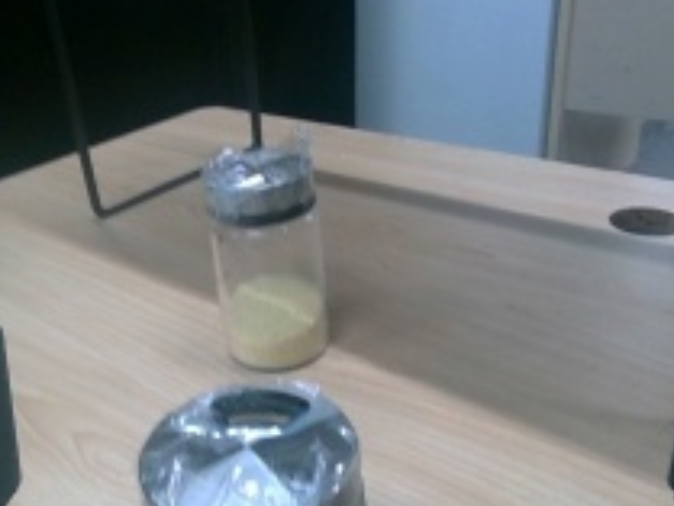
How far away does point (469, 220) sit from the point where this was shot, in metres?
0.570 m
How far is point (433, 201) beyond point (456, 504) as seen from the camera, in metres?
0.313 m
How far does point (485, 465) lie from the point of view of this shot, in metres?
0.320 m
